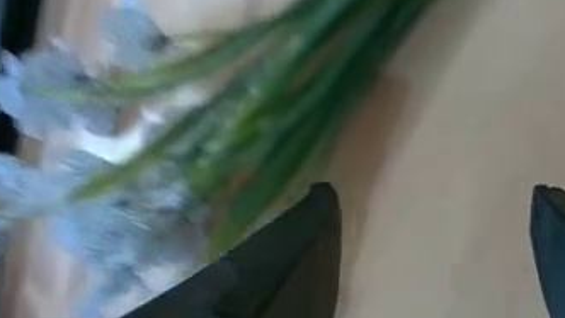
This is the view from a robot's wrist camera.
Q: How far into the scene is the spot at pixel <21, 301>, counting from the camera?
A: 31.4 centimetres
Q: Is the spot at pixel <348, 245> less than 8.9 centimetres away from where the picture was taken? Yes or no?
A: no
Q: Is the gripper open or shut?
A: The gripper is open.
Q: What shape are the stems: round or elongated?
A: Elongated
Q: Let me know the depth of the pale blue-white flower spray at <206, 124>.
A: 18.3 centimetres
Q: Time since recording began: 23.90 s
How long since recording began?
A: 23.90 s
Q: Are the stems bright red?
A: No, they're green.
